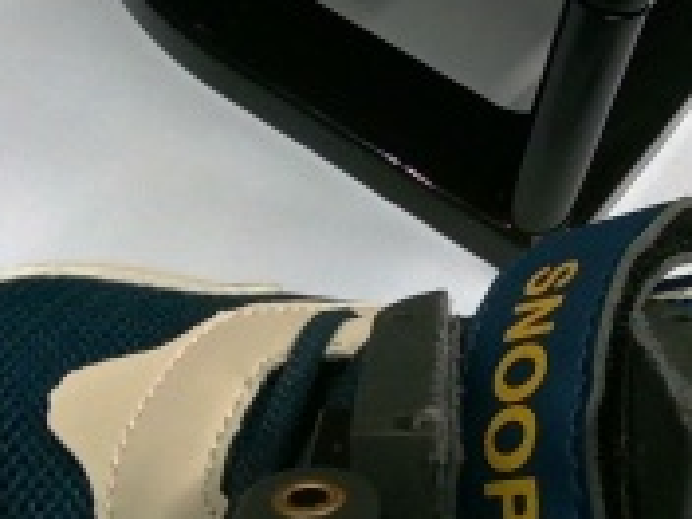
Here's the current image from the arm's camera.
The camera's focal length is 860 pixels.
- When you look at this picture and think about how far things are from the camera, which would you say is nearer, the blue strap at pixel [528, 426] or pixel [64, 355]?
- The blue strap at pixel [528, 426]
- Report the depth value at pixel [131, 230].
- About 22.0 centimeters
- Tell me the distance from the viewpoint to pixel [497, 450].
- About 8.6 centimeters
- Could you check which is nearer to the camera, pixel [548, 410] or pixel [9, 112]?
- Pixel [548, 410]
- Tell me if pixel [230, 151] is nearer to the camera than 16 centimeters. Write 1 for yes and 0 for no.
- 0
